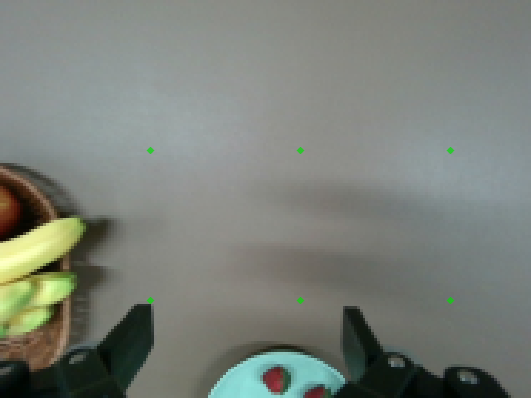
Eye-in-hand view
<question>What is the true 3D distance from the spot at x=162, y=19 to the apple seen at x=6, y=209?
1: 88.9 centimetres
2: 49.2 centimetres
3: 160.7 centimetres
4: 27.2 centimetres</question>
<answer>4</answer>
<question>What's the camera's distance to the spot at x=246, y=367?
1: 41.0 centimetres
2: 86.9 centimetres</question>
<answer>1</answer>
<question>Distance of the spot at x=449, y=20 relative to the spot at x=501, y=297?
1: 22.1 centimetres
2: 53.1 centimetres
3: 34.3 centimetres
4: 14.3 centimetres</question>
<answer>3</answer>
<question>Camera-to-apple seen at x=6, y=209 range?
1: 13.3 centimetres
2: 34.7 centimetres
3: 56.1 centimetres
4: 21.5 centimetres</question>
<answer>2</answer>
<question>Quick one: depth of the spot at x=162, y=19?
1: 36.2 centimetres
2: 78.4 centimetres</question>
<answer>1</answer>
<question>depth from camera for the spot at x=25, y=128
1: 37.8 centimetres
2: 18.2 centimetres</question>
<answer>1</answer>
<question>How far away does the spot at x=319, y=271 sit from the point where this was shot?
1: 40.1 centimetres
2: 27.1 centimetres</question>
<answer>1</answer>
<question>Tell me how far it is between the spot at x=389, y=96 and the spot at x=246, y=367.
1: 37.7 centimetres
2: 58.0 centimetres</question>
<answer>1</answer>
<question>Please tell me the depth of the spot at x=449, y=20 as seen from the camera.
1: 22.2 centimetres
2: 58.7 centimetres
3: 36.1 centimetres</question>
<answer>3</answer>
